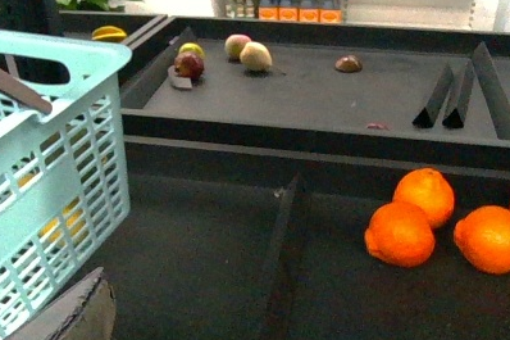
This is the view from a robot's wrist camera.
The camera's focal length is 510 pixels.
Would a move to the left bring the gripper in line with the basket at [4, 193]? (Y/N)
Y
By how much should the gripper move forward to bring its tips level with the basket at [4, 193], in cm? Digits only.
25.7
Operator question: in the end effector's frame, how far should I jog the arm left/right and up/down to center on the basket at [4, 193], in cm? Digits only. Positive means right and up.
(-21.8, -14.7)
